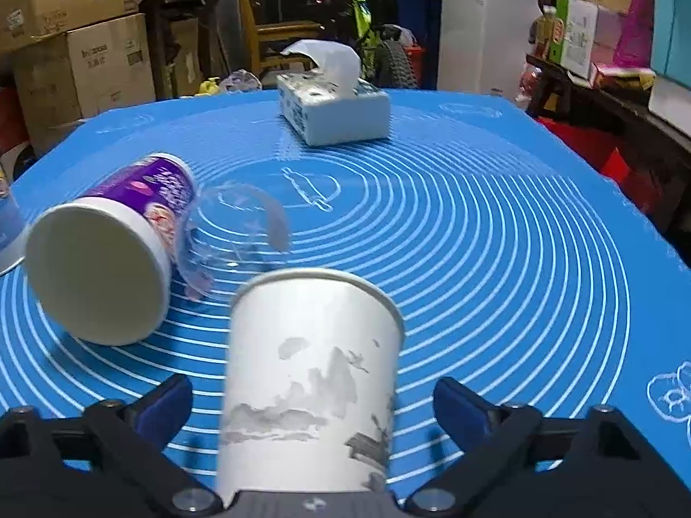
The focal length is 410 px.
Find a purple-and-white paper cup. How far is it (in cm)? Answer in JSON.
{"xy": [96, 252], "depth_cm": 16.7}
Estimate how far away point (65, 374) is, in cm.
18.3
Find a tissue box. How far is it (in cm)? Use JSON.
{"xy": [322, 116], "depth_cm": 37.0}
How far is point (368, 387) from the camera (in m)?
0.115
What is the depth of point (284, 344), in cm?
11.6
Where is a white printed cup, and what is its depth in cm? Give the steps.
Pixel: (316, 339)
Edge pixels: (225, 382), (394, 397)
Size in pixels = sqrt((394 - 225)^2 + (397 - 382)^2) = 170 px
True size: about 5.2 cm
Depth = focal length * true size / size in pixels = 410 * 5.2 / 170 = 12.5 cm
